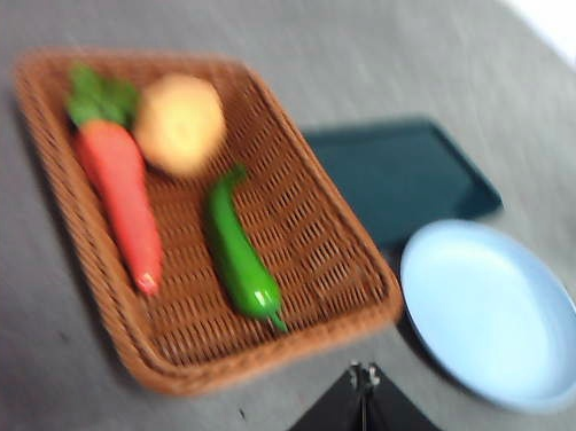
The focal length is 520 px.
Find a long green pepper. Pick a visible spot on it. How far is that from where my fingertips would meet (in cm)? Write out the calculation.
Where the fingertips would meet: pixel (364, 380), depth ≈ 13.3 cm
Long green pepper: pixel (239, 253), depth ≈ 37.1 cm
Forward = object depth − fingertip depth = 37.1 − 13.3 = 23.8 cm
Right of the fingertips ≈ -8.9 cm
Down from the fingertips ≈ -4.3 cm
Total distance = √(forward² + right² + down²) = √(23.8² + (-8.9)² + (-4.3)²) = 25.8 cm
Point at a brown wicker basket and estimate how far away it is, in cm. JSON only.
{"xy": [334, 245], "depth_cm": 41.2}
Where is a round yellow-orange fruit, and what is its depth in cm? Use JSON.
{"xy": [180, 122], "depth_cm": 39.1}
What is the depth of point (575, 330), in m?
0.51
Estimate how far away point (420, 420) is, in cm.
9.9
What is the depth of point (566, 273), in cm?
59.9
